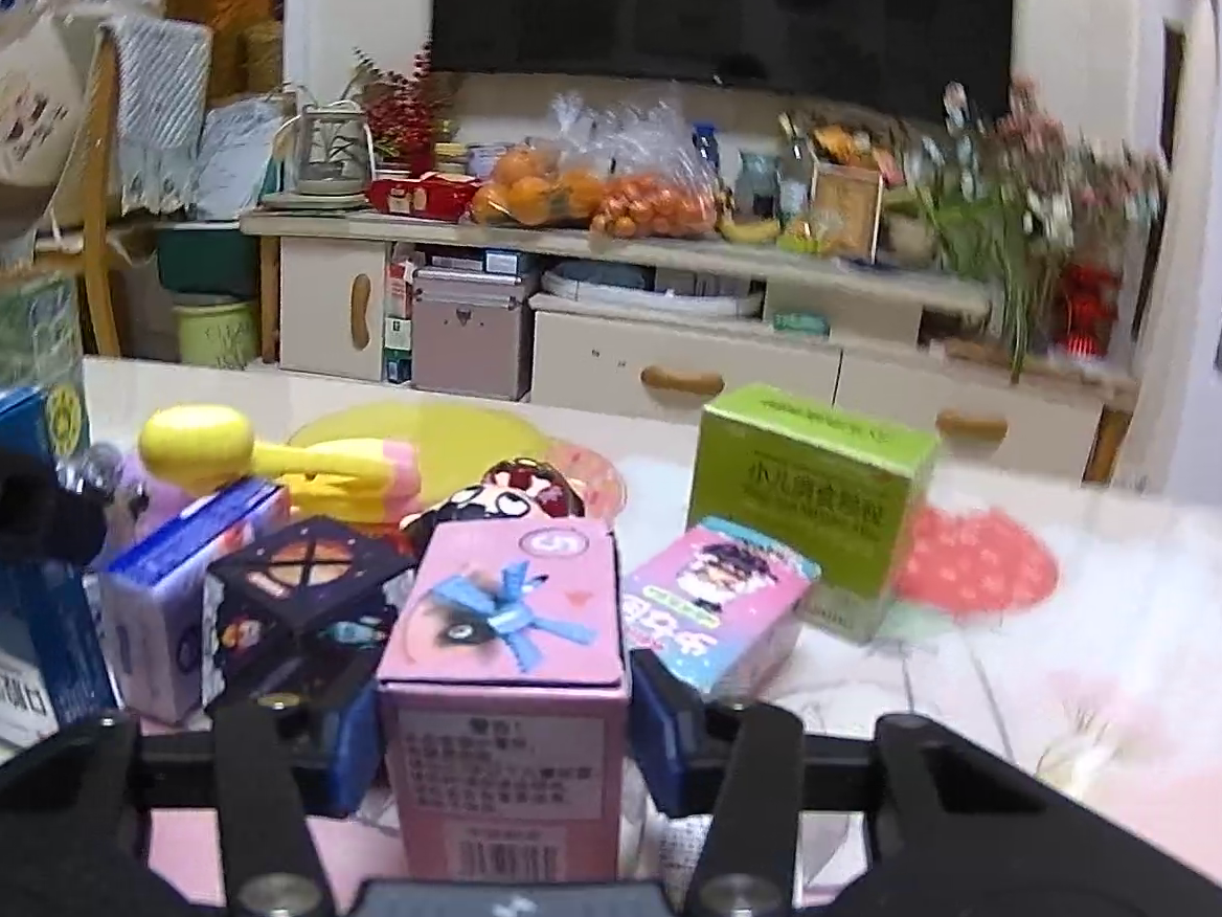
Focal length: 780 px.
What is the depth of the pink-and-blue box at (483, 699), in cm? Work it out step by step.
True size: about 3.5 cm
Edge pixels: (380, 702), (627, 697)
Size in the image = sqrt((627 - 380)^2 + (702 - 697)^2) = 247 px
Distance from the camera = focal length * true size / size in the image = 780 * 3.5 / 247 = 11.1 cm
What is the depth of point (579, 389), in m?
1.316
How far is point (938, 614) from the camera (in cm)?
27.0
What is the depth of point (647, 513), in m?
0.343
